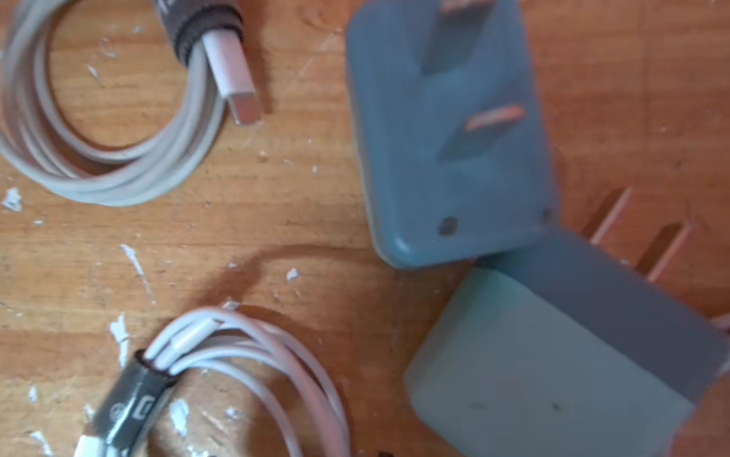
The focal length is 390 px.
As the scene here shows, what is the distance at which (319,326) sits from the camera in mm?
105

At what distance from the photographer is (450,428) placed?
8.0 cm

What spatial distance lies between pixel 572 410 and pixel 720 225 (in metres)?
0.064

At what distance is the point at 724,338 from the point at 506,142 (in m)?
0.057

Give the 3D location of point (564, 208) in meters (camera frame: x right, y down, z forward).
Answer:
(0.049, -0.004, 0.109)

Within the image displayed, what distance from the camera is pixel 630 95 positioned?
0.112 m

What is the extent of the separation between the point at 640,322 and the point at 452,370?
3.4 centimetres

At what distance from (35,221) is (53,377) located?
0.045 meters

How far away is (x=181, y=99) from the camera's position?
4.32 inches

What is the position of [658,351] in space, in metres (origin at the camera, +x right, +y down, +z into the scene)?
(0.052, 0.021, 0.080)

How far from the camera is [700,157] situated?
0.111 meters

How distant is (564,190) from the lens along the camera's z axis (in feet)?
0.361

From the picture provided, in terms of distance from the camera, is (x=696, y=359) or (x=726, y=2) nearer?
(x=696, y=359)

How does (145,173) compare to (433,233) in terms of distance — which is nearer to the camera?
(433,233)

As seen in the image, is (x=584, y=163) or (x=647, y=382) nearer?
(x=647, y=382)

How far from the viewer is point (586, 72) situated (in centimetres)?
11.3

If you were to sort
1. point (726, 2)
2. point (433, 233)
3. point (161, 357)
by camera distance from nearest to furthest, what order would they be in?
1. point (433, 233)
2. point (161, 357)
3. point (726, 2)

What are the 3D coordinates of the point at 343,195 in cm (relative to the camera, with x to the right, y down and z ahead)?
(-0.7, -0.8, 10.8)

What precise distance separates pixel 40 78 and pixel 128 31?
3.0cm

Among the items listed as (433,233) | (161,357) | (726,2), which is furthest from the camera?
(726,2)

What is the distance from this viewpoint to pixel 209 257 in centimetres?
10.6

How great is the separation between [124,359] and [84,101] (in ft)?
0.243

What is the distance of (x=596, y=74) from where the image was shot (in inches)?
4.44
